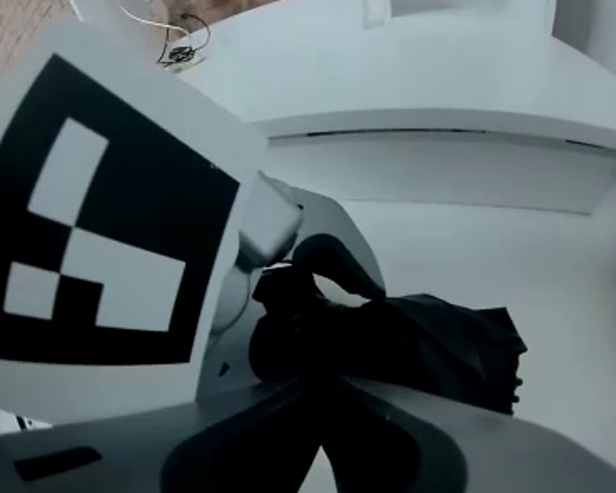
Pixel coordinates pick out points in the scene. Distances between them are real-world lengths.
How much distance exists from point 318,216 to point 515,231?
0.20 m

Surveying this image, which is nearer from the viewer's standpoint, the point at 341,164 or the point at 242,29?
the point at 341,164

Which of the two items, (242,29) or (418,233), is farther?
(242,29)

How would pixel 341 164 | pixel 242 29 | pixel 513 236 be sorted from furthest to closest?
1. pixel 242 29
2. pixel 341 164
3. pixel 513 236

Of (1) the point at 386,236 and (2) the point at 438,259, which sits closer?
(2) the point at 438,259

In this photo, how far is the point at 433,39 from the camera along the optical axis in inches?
11.12

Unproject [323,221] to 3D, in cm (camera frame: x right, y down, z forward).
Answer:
(0.9, -1.6, 15.7)

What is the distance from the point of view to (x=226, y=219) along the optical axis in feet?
0.33

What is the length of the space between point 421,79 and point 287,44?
31.5 centimetres

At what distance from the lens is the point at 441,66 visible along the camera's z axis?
0.25 metres

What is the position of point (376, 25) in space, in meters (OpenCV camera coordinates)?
(0.112, -0.382, 0.348)

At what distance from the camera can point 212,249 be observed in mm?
97

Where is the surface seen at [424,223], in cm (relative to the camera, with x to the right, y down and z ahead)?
(11.8, -2.4, 24.0)

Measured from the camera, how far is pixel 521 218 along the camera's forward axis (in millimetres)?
204

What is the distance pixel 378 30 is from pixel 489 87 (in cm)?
23.2

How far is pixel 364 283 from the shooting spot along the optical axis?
0.18 m

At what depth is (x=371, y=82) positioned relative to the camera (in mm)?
279

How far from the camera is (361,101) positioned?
271 mm

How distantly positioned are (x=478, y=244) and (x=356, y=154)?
0.524ft

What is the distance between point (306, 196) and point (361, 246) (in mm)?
53

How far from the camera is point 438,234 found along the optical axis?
23.0cm

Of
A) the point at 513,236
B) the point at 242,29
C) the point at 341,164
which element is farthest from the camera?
the point at 242,29

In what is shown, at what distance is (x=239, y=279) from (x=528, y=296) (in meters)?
0.24
